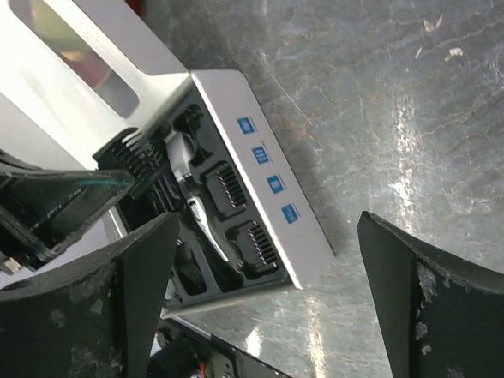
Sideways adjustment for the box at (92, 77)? 0.182 metres left
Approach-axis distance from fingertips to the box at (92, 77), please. About 0.217 metres
